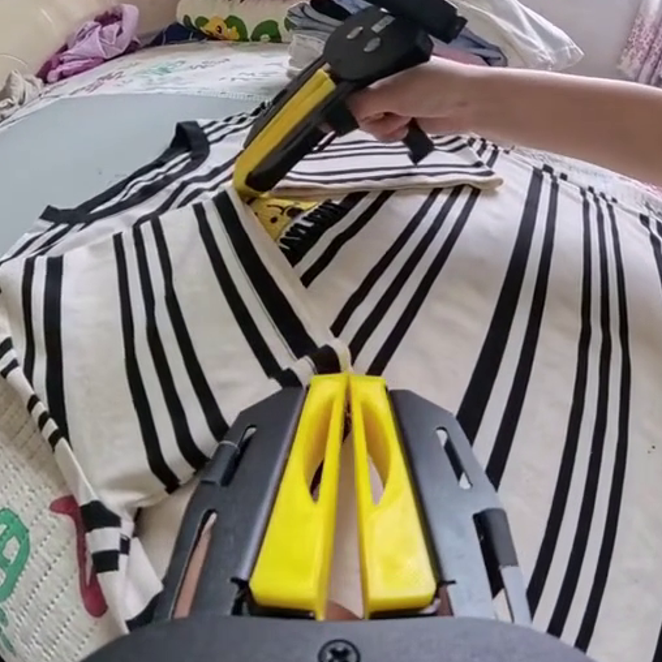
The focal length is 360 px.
Of pixel (632,256) and pixel (379,412), the one in front from the camera's view is pixel (379,412).
Straight-line distance, pixel (379,412) to pixel (213,402): 123 millimetres.
Weighing pixel (213,402) against pixel (134,227) for camera distance, the nearer is pixel (213,402).
From the look of it, pixel (172,476) is 169 millimetres from the camera.
From the viewpoint of this photo, pixel (514,429) is 187 millimetres away.
Relative to the camera, pixel (80,600) sits at a depth of 137 millimetres.
